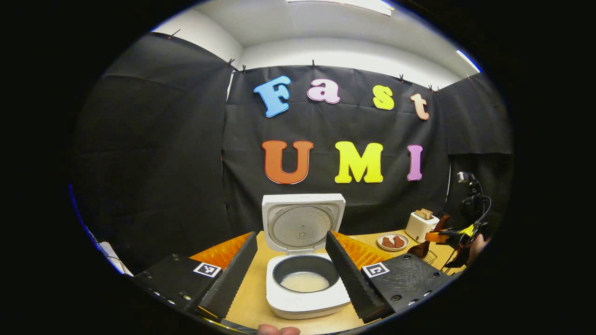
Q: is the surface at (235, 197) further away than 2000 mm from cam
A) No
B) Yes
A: A)
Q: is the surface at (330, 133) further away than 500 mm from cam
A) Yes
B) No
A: A)
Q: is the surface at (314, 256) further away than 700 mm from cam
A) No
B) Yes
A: A)
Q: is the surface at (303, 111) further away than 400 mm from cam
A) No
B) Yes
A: B)
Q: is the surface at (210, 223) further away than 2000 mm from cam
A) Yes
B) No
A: B)
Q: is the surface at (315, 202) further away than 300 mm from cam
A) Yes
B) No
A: A)
